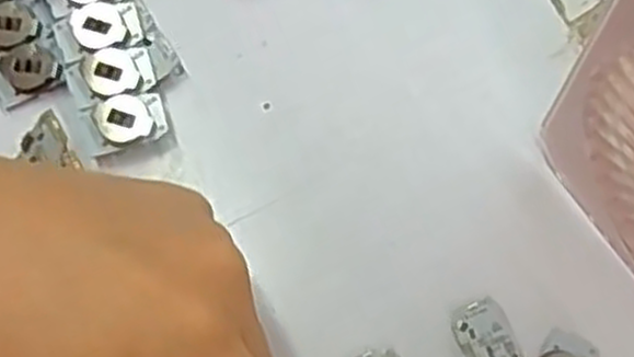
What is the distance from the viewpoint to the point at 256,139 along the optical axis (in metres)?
0.31

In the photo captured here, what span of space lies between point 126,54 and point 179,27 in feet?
0.08

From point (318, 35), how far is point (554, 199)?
0.348ft

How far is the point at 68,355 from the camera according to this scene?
176mm

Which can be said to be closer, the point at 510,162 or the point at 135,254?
the point at 135,254

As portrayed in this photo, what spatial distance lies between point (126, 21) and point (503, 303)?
0.17 m

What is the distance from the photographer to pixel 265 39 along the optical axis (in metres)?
0.33

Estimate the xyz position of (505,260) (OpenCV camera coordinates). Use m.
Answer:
(0.065, 0.028, 0.291)

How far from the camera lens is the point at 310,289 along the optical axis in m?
0.29

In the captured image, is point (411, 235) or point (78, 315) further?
point (411, 235)

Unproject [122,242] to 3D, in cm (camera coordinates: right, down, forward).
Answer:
(-4.3, 1.4, 19.0)

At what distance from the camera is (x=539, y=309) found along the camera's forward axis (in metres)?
0.29

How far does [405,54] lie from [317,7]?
0.04 m

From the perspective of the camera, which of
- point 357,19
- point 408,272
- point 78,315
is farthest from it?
point 357,19

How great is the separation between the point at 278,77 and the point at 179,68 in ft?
0.12

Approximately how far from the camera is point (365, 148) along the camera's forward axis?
0.31m

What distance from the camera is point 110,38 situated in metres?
0.31

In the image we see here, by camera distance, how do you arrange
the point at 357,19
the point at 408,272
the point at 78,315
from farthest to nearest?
the point at 357,19 > the point at 408,272 > the point at 78,315

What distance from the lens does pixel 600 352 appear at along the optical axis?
0.28 meters

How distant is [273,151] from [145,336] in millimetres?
142

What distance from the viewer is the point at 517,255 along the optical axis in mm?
291

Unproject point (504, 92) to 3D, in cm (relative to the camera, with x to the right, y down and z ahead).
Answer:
(6.8, -3.1, 31.2)
